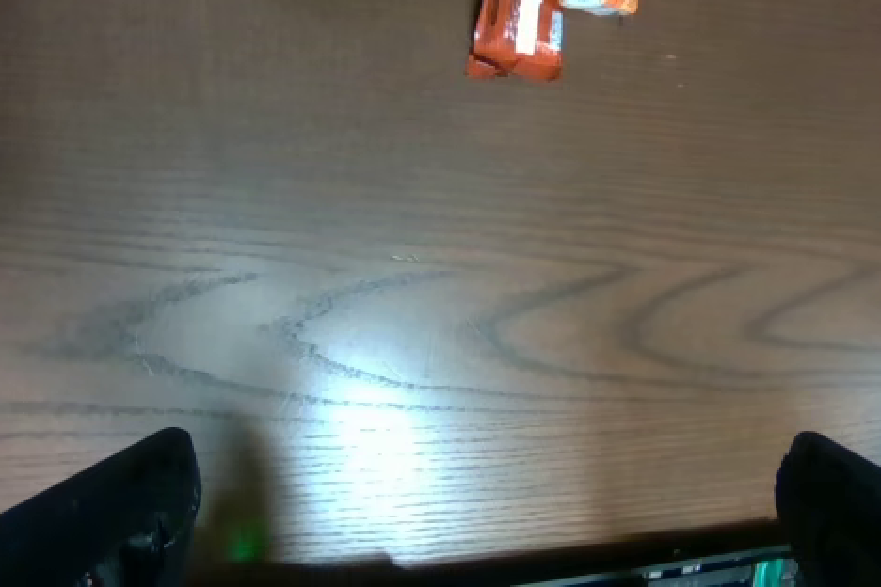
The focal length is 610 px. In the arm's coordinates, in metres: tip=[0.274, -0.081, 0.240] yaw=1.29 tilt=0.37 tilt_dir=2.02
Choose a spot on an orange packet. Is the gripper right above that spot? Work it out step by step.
Orange packet: pixel (520, 23)
Spot straight below the gripper: (354, 216)
Error right in the picture: about 0.084 m
Error up in the picture: about 0.100 m
Picture right, in the arm's axes = (cos(yaw), sin(yaw)) = (cos(1.29), sin(1.29)) = (0.277, 0.961)
Picture up, in the arm's axes = (-sin(yaw), cos(yaw)) = (-0.961, 0.277)
Move = error right * picture right + error up * picture up = 0.084 * (0.277, 0.961) + 0.100 * (-0.961, 0.277) = (-0.073, 0.108) m
New position = tip + move = (0.274, -0.081) + (-0.073, 0.108) = (0.201, 0.027) m
Length of the move = sqrt((-0.073)^2 + 0.108^2) = 0.130 m
Lined up (within 0.02 m)? 0.130 >= 0.02, so no
